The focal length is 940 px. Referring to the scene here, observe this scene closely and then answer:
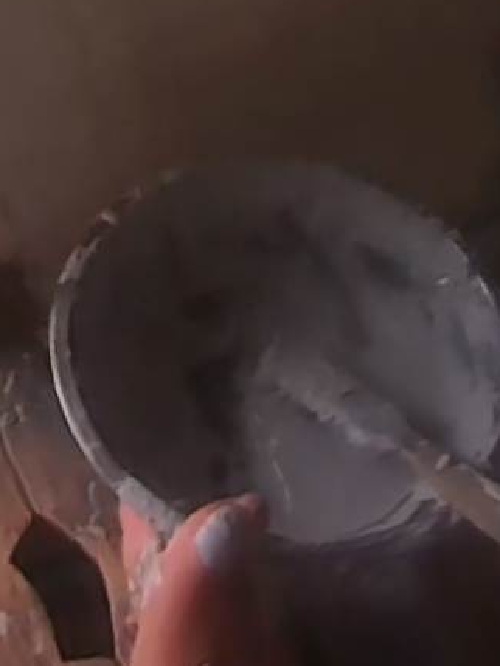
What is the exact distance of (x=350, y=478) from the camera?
0.43 meters

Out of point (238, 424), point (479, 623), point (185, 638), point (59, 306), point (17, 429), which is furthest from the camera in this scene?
point (479, 623)

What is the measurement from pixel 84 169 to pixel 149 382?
17.3cm

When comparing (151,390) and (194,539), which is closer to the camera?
(194,539)

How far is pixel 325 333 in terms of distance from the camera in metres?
0.49

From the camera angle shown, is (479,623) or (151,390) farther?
(479,623)

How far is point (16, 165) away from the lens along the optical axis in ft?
1.72

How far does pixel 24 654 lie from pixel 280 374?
181 mm

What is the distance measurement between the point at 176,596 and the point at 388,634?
434 millimetres

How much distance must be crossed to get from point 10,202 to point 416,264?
0.773ft

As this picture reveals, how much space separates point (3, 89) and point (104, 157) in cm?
9.2

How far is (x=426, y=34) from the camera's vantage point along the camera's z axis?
717mm

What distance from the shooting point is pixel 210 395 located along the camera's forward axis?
46.0cm

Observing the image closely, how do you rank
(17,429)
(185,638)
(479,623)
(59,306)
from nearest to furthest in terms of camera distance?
(185,638), (59,306), (17,429), (479,623)

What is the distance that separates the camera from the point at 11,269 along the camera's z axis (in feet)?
1.94

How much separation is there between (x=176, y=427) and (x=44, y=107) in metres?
0.19

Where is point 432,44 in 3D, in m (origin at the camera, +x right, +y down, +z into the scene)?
(0.143, -0.226, 0.717)

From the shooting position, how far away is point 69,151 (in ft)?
1.78

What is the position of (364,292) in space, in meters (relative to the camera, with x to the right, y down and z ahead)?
(0.060, -0.021, 0.492)

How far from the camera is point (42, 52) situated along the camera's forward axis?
1.566 feet

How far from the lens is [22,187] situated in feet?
1.77

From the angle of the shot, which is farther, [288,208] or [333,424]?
[288,208]

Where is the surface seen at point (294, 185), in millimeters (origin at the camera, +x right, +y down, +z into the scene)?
(23, -75, 477)
